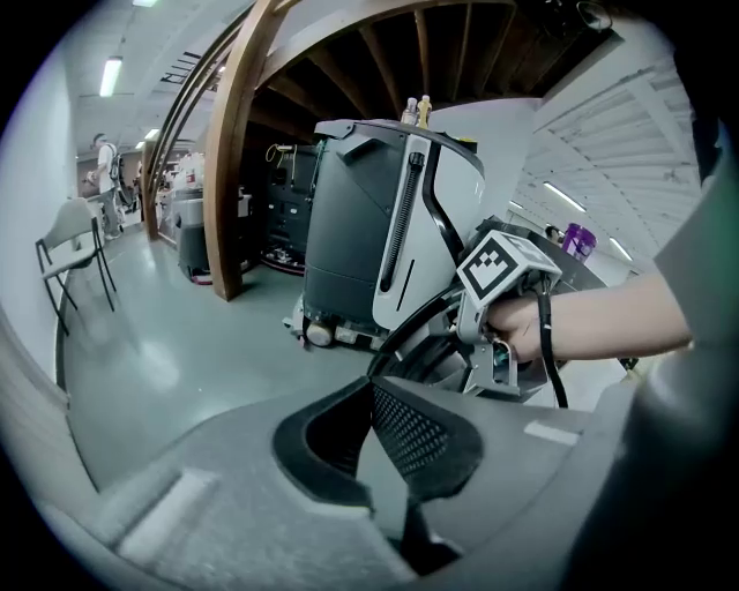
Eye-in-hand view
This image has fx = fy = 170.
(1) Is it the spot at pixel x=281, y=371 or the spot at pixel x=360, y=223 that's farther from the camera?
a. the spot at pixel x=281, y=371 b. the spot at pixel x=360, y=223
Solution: a
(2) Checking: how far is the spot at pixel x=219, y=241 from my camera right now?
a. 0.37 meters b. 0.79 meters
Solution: b
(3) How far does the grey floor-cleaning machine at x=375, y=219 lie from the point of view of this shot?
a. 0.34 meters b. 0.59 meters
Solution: b
